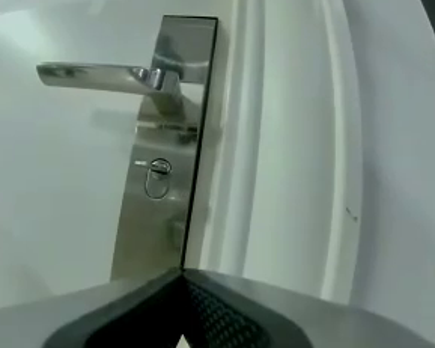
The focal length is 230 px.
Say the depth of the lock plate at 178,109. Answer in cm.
22.7
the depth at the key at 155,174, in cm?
22.1
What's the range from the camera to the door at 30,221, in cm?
20.8
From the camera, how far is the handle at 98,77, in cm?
17.0
